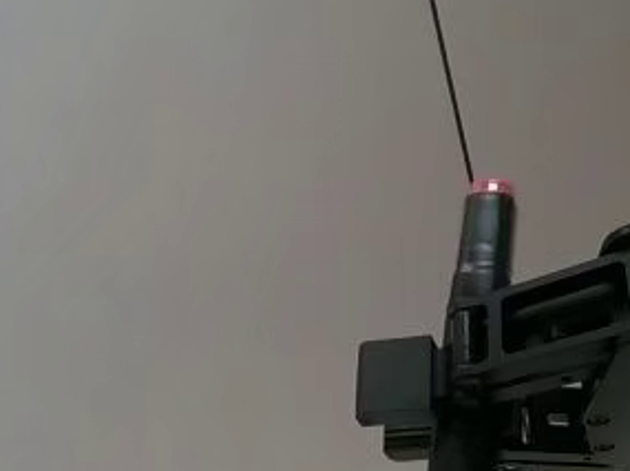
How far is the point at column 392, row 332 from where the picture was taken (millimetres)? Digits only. 484
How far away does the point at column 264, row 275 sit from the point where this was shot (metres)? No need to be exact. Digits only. 0.44
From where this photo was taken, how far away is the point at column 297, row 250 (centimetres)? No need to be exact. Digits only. 45
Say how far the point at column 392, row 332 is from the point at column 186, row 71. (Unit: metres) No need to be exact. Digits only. 0.18
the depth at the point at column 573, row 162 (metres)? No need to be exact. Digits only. 0.58
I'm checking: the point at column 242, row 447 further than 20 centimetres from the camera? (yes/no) Yes.
